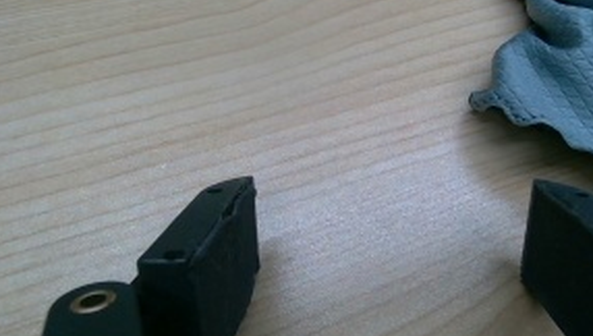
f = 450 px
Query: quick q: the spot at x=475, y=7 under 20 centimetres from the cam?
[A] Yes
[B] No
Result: A
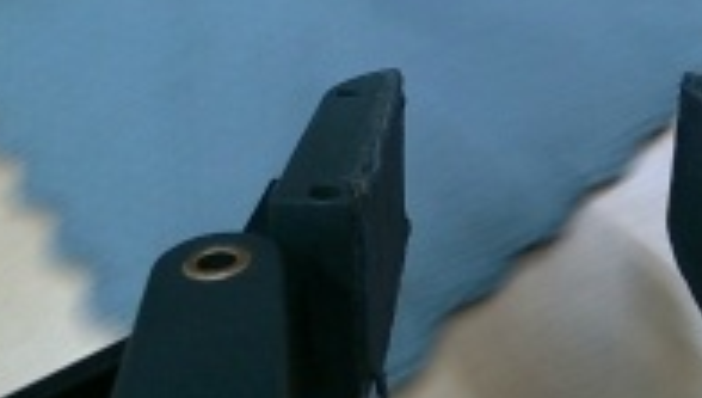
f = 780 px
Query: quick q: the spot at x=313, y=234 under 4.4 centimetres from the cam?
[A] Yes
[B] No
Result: B
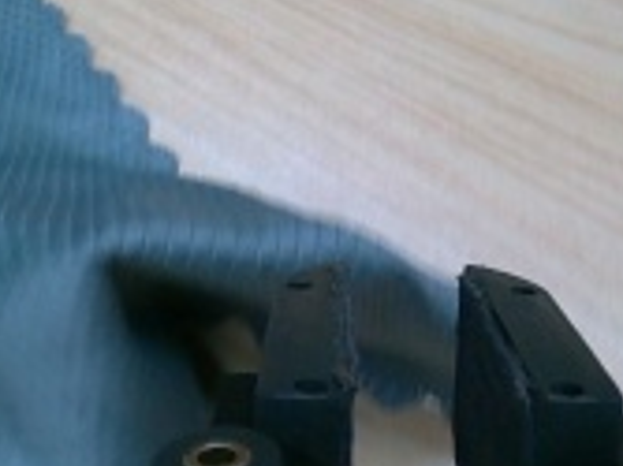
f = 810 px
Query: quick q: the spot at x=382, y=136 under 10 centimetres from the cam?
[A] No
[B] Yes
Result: A
